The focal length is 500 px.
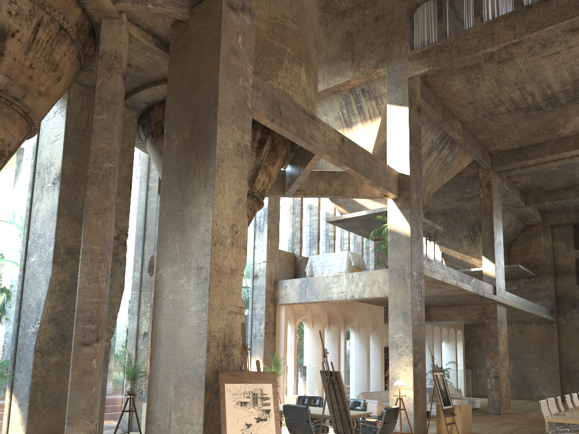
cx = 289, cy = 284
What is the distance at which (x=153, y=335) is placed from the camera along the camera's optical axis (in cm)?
647

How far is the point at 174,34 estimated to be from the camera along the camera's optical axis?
7096 mm

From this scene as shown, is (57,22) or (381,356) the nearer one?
(57,22)

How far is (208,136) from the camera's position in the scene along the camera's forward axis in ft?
20.7

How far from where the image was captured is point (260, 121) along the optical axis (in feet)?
27.7

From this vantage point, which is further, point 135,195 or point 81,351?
point 135,195

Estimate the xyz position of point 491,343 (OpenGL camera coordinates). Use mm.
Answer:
(7069, -2095, -17426)

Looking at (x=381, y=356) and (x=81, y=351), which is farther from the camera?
(x=381, y=356)

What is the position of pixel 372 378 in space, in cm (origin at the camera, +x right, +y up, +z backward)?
(319, -363, -1915)

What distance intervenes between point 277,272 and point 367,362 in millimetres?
5571

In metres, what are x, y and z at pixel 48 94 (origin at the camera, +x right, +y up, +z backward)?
(-3.36, 2.64, -6.92)

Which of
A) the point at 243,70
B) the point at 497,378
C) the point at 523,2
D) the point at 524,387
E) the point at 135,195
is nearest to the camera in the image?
the point at 243,70

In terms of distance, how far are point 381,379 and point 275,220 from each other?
7822 millimetres

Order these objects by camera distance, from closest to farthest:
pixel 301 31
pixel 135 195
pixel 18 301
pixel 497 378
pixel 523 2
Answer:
pixel 301 31 < pixel 523 2 < pixel 497 378 < pixel 18 301 < pixel 135 195

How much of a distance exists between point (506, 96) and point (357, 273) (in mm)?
6920

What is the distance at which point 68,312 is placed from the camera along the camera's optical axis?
8.32m

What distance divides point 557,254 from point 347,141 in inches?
757

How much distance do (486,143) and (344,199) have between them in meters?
5.76

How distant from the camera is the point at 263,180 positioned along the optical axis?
9.90 meters

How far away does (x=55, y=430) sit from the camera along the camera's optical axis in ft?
26.8

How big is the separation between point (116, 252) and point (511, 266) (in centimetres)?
1935

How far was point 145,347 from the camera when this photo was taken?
11559 mm

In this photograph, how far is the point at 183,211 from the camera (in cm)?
642
